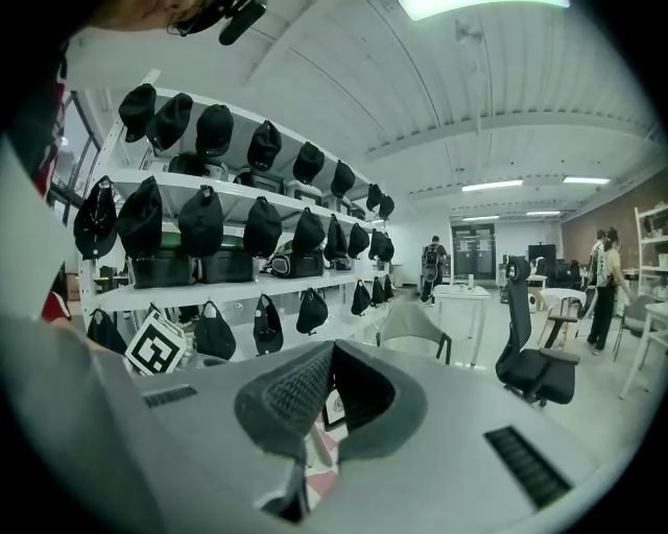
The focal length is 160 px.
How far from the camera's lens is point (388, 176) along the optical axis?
283.4 cm

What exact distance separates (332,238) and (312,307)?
1.304 ft

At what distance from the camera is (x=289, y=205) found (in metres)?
0.72

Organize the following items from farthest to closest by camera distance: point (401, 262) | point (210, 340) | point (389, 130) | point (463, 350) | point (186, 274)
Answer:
1. point (401, 262)
2. point (389, 130)
3. point (463, 350)
4. point (186, 274)
5. point (210, 340)

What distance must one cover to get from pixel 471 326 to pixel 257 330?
2655 millimetres

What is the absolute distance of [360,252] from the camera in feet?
3.89

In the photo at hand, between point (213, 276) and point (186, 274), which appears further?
point (213, 276)

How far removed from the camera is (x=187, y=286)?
1.721 feet

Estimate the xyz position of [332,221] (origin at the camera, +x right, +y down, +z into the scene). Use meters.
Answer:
(-0.002, -0.254, 0.913)

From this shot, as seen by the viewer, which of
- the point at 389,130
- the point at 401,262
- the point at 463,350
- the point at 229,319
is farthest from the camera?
the point at 401,262

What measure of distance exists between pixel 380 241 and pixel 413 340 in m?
1.55

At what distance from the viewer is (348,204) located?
1.26m

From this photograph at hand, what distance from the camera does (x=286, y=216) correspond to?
0.99 meters

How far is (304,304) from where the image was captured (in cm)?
75.3

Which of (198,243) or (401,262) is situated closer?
(198,243)

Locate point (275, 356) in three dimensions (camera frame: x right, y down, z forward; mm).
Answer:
(-34, 54, 82)

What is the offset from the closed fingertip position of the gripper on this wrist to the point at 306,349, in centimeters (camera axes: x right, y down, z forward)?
(-1.0, 0.2, -1.4)

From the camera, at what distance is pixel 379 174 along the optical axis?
276.7 cm

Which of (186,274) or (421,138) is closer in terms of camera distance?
(186,274)

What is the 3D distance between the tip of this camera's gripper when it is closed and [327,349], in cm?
1.2

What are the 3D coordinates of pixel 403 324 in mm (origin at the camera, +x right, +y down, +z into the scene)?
(549, 471, 1121)

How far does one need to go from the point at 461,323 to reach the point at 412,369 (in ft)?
10.63

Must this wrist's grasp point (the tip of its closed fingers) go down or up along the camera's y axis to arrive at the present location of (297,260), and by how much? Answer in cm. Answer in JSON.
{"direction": "up", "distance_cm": 7.8}

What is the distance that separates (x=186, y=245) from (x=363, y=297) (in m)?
1.03

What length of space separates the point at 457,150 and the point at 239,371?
10.406 feet

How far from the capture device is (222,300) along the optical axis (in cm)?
51.0

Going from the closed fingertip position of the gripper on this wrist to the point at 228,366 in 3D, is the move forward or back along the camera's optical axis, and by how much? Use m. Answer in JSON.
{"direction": "back", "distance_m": 0.042}
